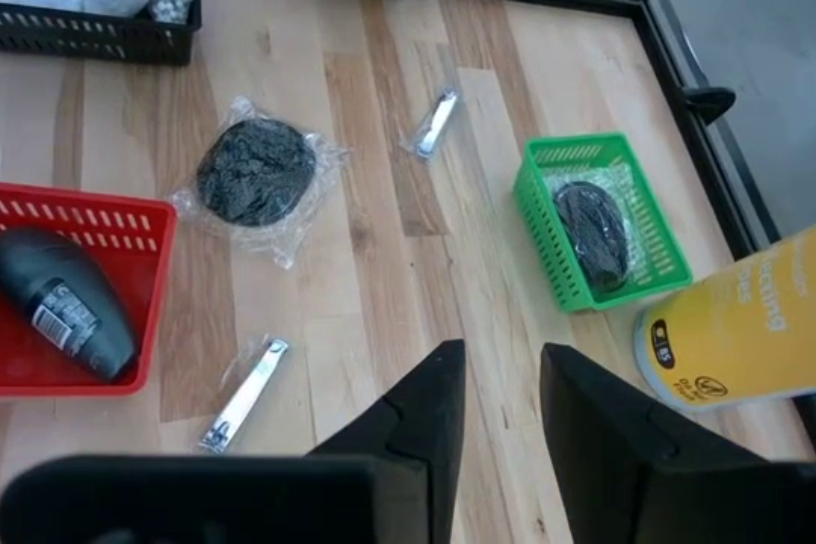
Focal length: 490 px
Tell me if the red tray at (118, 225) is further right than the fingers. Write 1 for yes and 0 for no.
0
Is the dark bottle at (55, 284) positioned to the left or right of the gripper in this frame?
Looks like left.
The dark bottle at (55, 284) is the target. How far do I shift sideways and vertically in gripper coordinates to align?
Go 8.9 in left and 1.6 in down.
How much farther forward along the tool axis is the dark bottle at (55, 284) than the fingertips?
5.8 in forward.
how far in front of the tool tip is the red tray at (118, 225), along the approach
Roughly 7.7 in.
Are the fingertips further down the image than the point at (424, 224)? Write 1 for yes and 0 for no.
1.
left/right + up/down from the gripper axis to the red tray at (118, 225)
Shift 8.6 in left and 0.9 in down.
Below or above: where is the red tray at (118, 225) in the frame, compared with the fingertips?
The red tray at (118, 225) appears above the fingertips in the frame.
